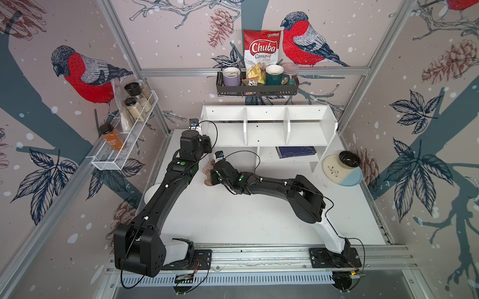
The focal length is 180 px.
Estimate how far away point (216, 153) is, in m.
0.81
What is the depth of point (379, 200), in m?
0.94
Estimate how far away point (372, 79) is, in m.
0.96
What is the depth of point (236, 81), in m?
0.84
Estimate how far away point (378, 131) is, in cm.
92.6
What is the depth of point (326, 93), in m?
1.11
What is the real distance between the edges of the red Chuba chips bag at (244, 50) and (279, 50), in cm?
16.8
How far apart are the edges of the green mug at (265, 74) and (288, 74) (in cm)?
10.7
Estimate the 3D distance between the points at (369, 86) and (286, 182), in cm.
81.5
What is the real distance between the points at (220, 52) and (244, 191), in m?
0.69
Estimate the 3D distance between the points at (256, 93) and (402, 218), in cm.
86.2
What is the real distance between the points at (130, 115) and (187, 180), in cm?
45.4
